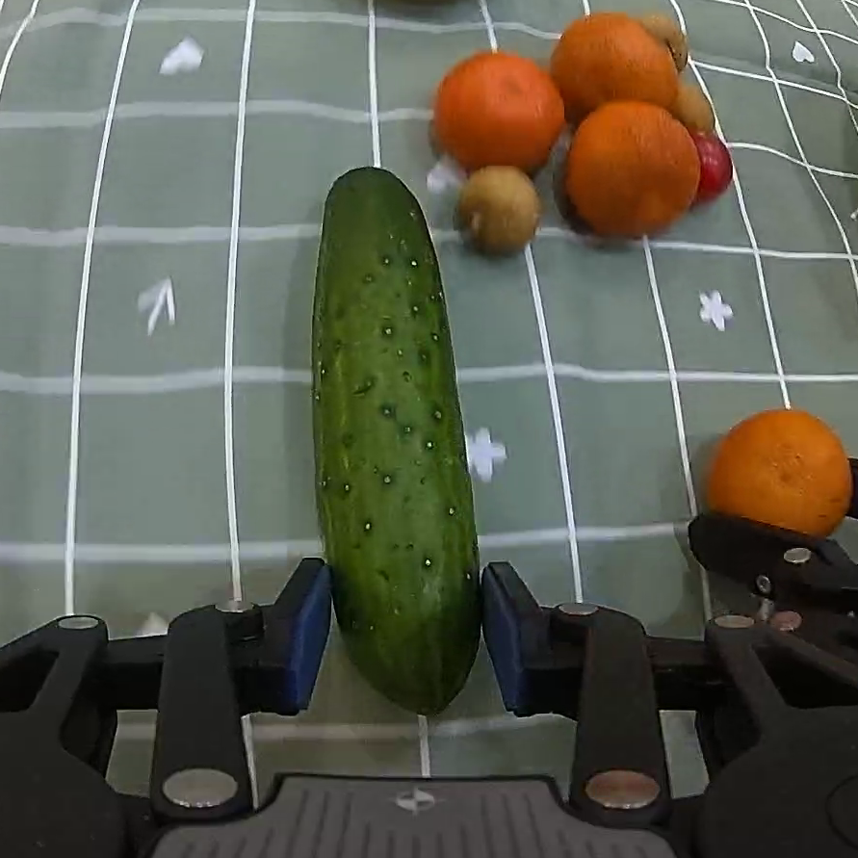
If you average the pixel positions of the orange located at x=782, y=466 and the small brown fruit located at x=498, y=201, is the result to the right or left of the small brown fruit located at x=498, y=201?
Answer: Right.
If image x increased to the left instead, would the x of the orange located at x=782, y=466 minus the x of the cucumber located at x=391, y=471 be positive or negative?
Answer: Negative.
